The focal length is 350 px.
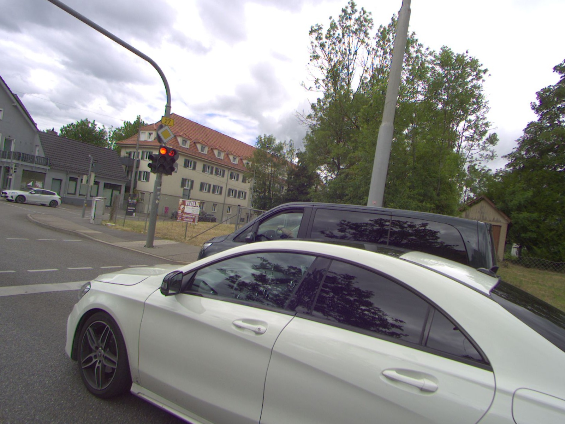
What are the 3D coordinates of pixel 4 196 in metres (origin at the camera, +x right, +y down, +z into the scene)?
(-27.19, -1.47, 34.83)

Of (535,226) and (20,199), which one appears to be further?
(20,199)

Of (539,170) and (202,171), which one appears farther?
(202,171)

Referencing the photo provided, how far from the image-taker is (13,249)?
8.28 metres

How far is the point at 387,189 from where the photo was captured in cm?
1052

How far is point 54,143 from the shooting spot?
39763 mm

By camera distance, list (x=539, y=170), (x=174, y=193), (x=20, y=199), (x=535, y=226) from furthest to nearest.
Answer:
(x=174, y=193) > (x=20, y=199) > (x=539, y=170) > (x=535, y=226)

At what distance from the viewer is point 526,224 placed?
19438 millimetres

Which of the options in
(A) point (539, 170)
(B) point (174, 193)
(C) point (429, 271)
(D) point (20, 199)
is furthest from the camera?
(B) point (174, 193)

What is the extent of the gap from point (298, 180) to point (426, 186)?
3456 centimetres

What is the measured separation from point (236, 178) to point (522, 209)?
1909 inches

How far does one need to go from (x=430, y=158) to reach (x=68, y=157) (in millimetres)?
40232

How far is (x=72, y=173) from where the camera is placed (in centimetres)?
3909

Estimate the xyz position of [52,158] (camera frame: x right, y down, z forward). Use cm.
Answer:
(-2477, -555, 3835)

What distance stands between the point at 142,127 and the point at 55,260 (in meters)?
49.1

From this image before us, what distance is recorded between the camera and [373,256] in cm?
196

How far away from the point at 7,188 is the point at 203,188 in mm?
27004

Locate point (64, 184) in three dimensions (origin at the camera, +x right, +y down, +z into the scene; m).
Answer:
(-23.76, -2.88, 38.74)

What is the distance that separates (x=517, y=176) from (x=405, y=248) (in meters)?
23.9

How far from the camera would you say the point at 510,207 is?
810 inches

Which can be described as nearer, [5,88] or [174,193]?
[5,88]

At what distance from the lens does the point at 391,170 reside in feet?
37.7

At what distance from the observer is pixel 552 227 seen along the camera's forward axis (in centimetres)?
1912
